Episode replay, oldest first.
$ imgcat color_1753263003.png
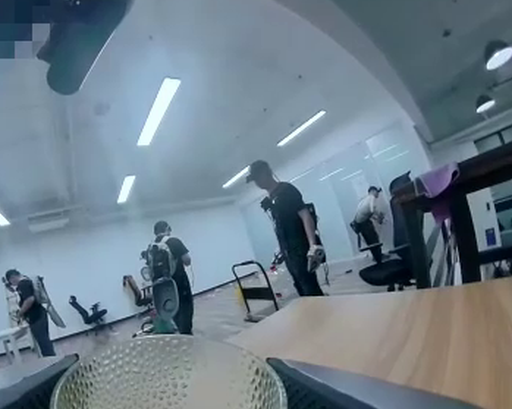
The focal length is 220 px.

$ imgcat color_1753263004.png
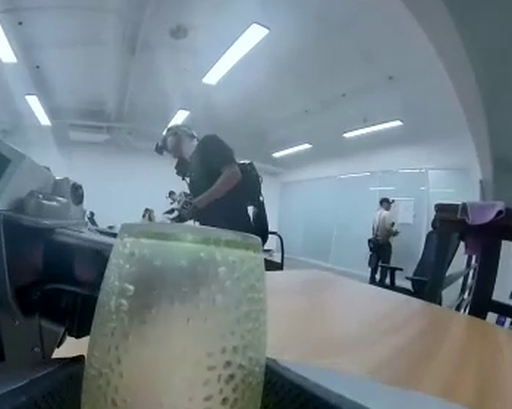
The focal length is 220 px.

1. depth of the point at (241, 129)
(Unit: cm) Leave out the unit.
610
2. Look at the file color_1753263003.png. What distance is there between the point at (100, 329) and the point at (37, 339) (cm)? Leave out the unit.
257
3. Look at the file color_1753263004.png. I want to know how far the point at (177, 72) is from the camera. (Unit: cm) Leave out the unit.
363
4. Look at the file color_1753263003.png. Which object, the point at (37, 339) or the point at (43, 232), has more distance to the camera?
point at (43, 232)
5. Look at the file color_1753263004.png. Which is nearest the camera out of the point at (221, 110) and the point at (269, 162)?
point at (221, 110)
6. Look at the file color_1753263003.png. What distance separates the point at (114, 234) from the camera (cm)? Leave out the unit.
496
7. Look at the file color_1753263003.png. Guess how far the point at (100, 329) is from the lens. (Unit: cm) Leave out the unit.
376
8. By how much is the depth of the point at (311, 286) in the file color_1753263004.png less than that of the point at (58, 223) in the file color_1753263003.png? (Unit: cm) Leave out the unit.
322
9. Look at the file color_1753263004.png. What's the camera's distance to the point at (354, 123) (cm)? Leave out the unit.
558
